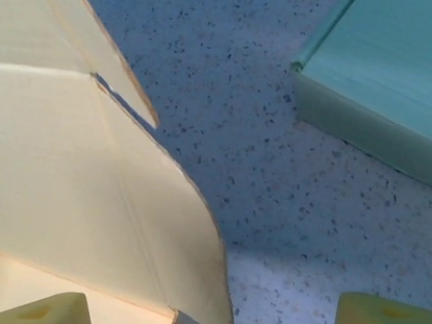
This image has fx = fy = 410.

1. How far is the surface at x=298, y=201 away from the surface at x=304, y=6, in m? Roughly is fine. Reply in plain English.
approx 0.11 metres
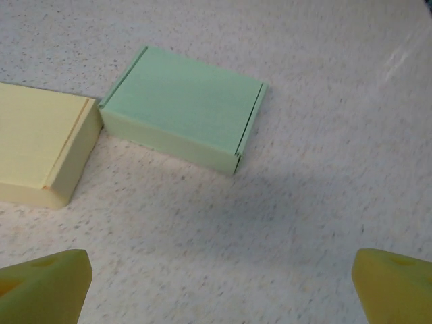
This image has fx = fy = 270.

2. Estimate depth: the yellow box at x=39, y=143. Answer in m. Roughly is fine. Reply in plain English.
Around 0.24 metres.
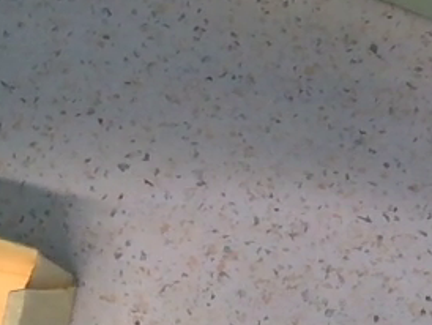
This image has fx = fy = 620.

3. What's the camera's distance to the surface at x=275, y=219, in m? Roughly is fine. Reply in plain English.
About 0.24 metres.
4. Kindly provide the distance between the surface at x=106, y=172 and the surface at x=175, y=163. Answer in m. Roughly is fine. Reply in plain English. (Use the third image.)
That's roughly 0.03 metres.
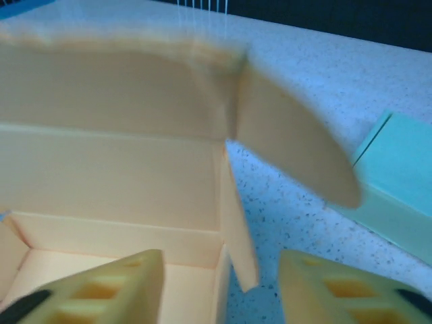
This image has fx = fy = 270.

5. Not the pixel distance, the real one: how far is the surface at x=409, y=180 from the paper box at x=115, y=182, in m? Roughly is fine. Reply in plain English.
About 0.20 metres.
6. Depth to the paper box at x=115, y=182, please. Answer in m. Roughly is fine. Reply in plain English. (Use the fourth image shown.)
Roughly 0.13 metres.
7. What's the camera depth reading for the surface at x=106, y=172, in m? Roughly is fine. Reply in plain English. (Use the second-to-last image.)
About 0.25 metres.
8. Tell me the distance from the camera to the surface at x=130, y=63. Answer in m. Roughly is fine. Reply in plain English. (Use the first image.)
Roughly 0.26 metres.
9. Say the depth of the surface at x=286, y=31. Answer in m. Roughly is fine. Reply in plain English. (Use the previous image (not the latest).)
Depth: 0.25 metres.
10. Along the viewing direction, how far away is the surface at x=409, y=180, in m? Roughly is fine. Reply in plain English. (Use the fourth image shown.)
Looks like 0.19 metres.
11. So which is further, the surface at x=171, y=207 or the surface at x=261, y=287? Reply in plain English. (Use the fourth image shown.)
Farther: the surface at x=261, y=287
